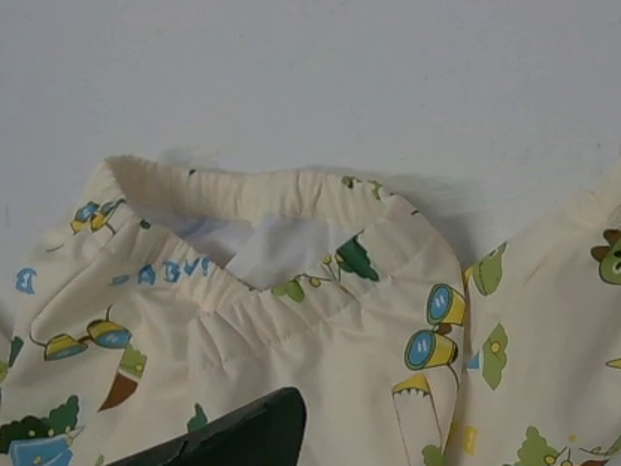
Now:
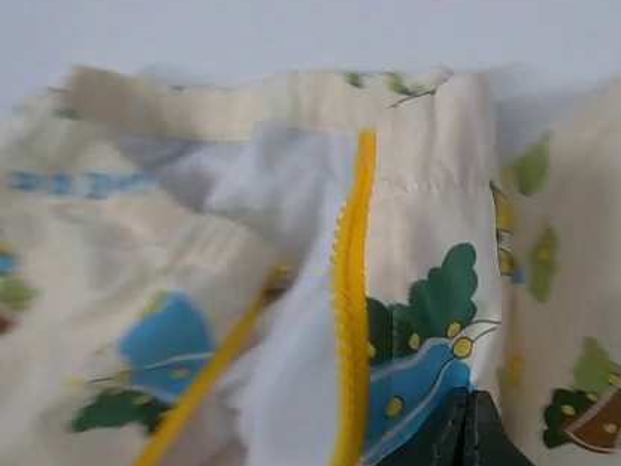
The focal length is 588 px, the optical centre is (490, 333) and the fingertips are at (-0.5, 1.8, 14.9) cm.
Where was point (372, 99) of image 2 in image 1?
[362, 199]
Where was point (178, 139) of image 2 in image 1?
[195, 216]
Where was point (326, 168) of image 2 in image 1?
[324, 251]
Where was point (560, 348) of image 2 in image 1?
[508, 429]
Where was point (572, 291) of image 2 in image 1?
[518, 384]
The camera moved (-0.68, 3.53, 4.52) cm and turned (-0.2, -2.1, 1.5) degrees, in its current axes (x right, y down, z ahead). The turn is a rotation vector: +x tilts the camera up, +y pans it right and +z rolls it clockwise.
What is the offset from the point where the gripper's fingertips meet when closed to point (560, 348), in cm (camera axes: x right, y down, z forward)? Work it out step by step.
Same point in image 1: (508, 429)
Lens distortion: small
Corrected for the turn = (508, 429) rotated by (0.2, 2.1, -1.5) degrees = (532, 426)
Shift in y = 426 - 348 = 78 px
Pixels from centre = 426 - 333 = 93 px
Depth = (focal length * move down - pixels from centre * move ahead) / shift = (588 * 3.53 - 93 * 4.52) / 78 = (2075.64 - 420.36) / 78 = 1655.28 / 78 = 21.2 cm
Right of the camera = (x - centre x) * depth / focal length = (560 - 490) * 21.2 / 588 = 2.5 cm
Down from the camera = (y - centre y) * depth / focal length = (348 - 333) * 21.2 / 588 = 0.5 cm
Offset = (right, down, depth) - fingertips = (2.5, 0.5, 21.2) - (-0.5, 1.8, 14.9) = (3.0, -1.3, 6.3) cm
Between the fingers? no
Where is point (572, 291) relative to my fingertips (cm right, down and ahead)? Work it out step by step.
Same point in image 1: (518, 384)
Lens distortion: small
Corrected for the turn = (518, 384) rotated by (0.2, 2.1, -1.5) degrees = (541, 381)
Shift in y = 381 - 291 = 90 px
Pixels from centre = 381 - 333 = 48 px
Depth = (focal length * move down - pixels from centre * move ahead) / shift = (588 * 3.53 - 48 * 4.52) / 90 = (2075.64 - 216.96) / 90 = 1858.68 / 90 = 20.7 cm
Right of the camera = (x - centre x) * depth / focal length = (572 - 490) * 20.7 / 588 = 2.9 cm
Down from the camera = (y - centre y) * depth / focal length = (291 - 333) * 20.7 / 588 = -1.5 cm
Offset = (right, down, depth) - fingertips = (2.9, -1.5, 20.7) - (-0.5, 1.8, 14.9) = (3.4, -3.3, 5.8) cm
Between the fingers? no
